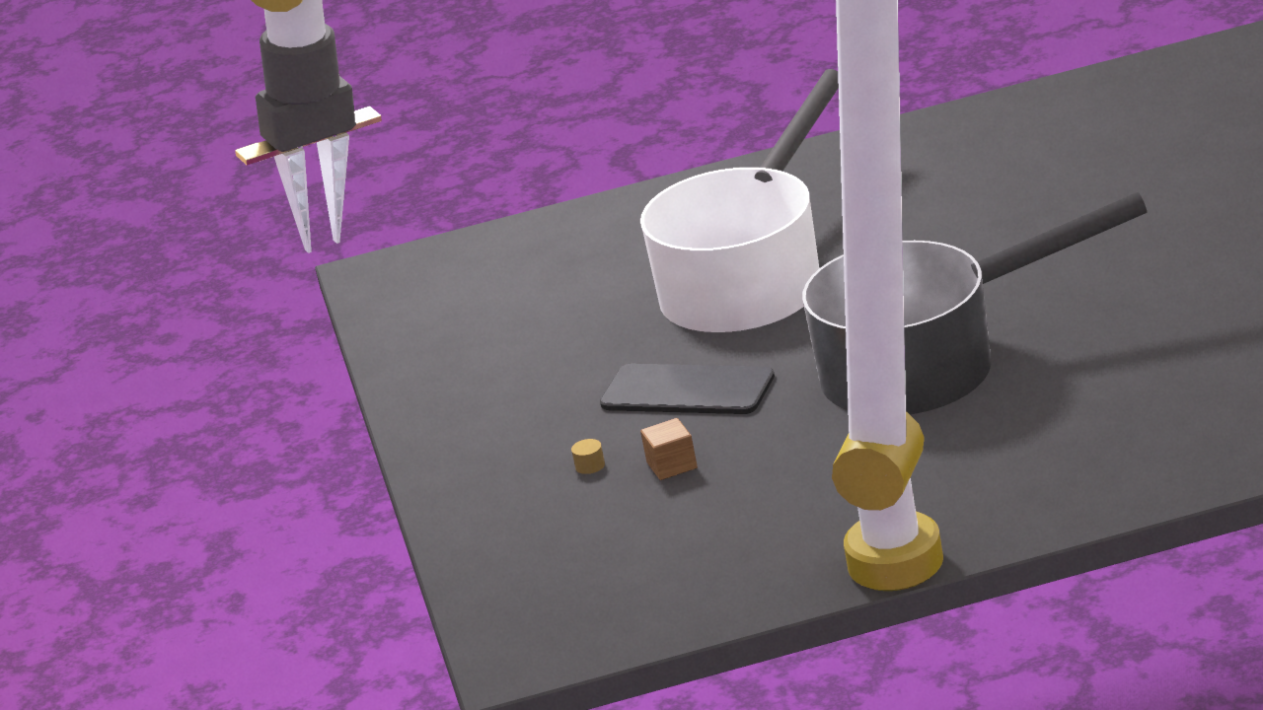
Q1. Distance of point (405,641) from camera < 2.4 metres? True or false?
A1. False

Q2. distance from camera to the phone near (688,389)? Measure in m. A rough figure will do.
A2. About 3.5 metres

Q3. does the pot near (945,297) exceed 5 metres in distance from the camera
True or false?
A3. False

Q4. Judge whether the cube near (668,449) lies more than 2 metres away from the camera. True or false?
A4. True

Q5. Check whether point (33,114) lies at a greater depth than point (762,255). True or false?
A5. True

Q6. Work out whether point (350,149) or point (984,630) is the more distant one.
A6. Point (350,149)

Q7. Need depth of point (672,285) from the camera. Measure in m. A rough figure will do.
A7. About 3.6 metres

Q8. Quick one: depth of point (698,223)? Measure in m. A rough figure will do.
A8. About 3.7 metres

